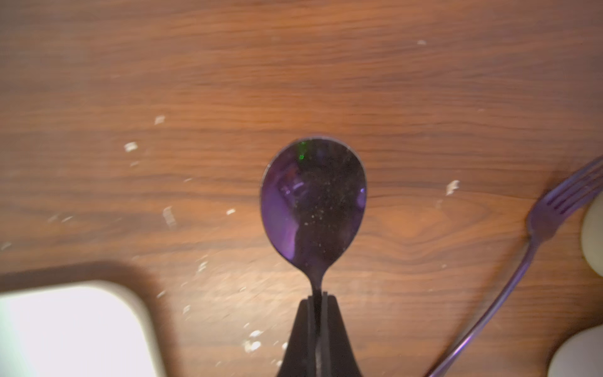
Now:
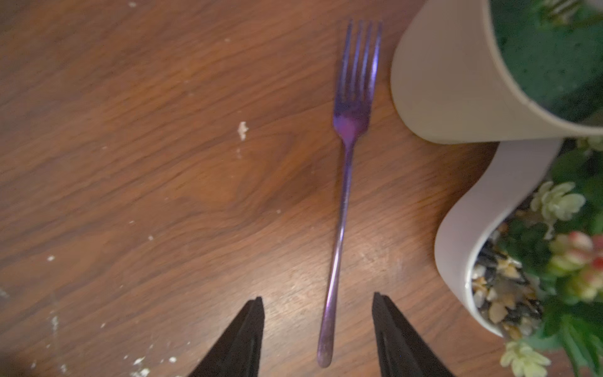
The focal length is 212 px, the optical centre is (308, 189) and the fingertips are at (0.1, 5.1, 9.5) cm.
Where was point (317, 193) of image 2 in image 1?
[482, 266]
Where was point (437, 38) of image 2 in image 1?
out of view
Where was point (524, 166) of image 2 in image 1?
out of view
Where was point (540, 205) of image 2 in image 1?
out of view
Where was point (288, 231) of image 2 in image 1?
[442, 285]
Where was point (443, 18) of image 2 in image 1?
out of view
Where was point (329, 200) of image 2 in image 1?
[488, 276]
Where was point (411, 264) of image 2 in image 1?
[524, 358]
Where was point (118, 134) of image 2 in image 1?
[349, 139]
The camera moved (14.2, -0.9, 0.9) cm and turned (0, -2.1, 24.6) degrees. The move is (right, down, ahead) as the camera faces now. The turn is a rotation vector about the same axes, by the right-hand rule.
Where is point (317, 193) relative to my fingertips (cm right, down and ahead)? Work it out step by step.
In image 1: (482, 266)
Lens distortion: small
With the camera's turn undone = (482, 266) rotated by (0, 2.1, -24.6) degrees = (512, 185)
Parallax in x = 512 − 317 = 195 px
Pixels from centre = 512 − 308 = 204 px
Depth = (focal length × move right − pixels from centre × move ahead) / parallax = (212 × 14.2 − 204 × 0.9) / 195 = (3010.4 − 183.6) / 195 = 2826.8 / 195 = 14.5 cm
Right of the camera = (x − centre x) × depth / focal length = (317 − 308) × 14.5 / 212 = 0.6 cm
Down from the camera = (y − centre y) × depth / focal length = (193 − 189) × 14.5 / 212 = 0.3 cm
From the fingertips = (right, down, depth) − fingertips = (0.6, 0.3, 14.5) − (0.1, 5.1, 9.5) = (0.5, -4.8, 5.0) cm
Would closing now pinch that exact spot? no
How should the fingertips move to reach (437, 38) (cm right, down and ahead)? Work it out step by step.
In image 1: out of view, so can't triangulate
Estimated depth ≈ 8.6 cm
Right of the camera ≈ 5.2 cm
Down from the camera ≈ -5.8 cm
From the fingertips = (right, down, depth) − fingertips = (5.2, -5.8, 8.6) − (0.1, 5.1, 9.5) = (5.1, -10.9, -0.9) cm
Would closing now pinch that exact spot? no
